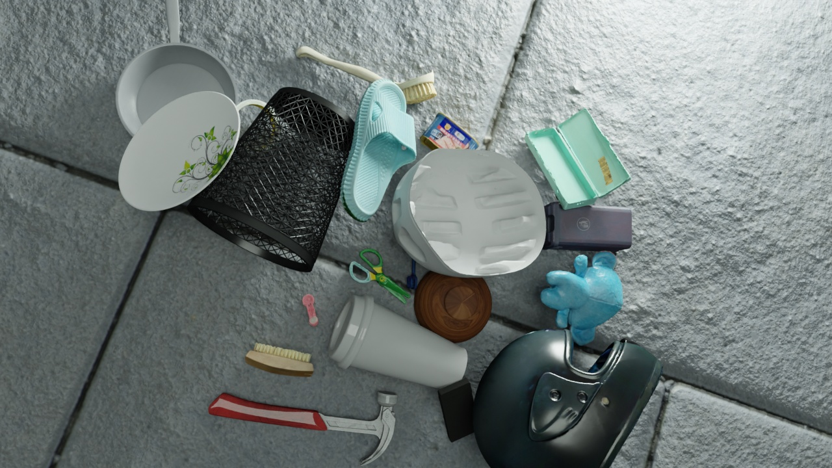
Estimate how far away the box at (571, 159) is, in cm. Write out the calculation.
Edges: (547, 127), (591, 204)
Real size across the view: about 16.6 cm
Size in the image = sqrt((591 - 547)^2 + (204 - 127)^2) = 89 px
Focal length: about 600 px
Depth = focal length * real size / size in the image = 600 * 16.6 / 89 = 111.9 cm
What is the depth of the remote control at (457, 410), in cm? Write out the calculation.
Edges: (452, 383), (465, 436)
Real size across the view: about 9.5 cm
Size in the image = sqrt((465 - 452)^2 + (436 - 383)^2) = 55 px
Depth = focal length * real size / size in the image = 600 * 9.5 / 55 = 103.6 cm
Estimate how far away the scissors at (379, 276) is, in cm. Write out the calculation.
Edges: (348, 266), (410, 295)
Real size across the view: about 12.3 cm
Size in the image = sqrt((410 - 348)^2 + (295 - 266)^2) = 68 px
Depth = focal length * real size / size in the image = 600 * 12.3 / 68 = 108.5 cm
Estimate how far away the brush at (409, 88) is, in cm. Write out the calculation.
Edges: (296, 56), (433, 85)
Real size across the view: about 26.2 cm
Size in the image = sqrt((433 - 296)^2 + (85 - 56)^2) = 140 px
Depth = focal length * real size / size in the image = 600 * 26.2 / 140 = 112.3 cm
